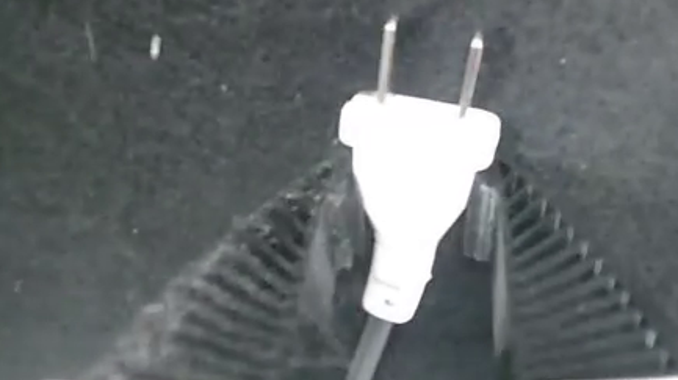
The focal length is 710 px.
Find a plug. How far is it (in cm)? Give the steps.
Pixel: (421, 150)
Opposite edges: (340, 131), (468, 196)
Size in the image = sqrt((468 - 340)^2 + (196 - 131)^2) = 144 px
Physical size ≈ 2.3 cm
Depth = focal length * physical size / size in the image = 710 * 2.3 / 144 = 11.3 cm
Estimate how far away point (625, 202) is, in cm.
12.1
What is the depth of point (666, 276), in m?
0.125
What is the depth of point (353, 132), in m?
0.112
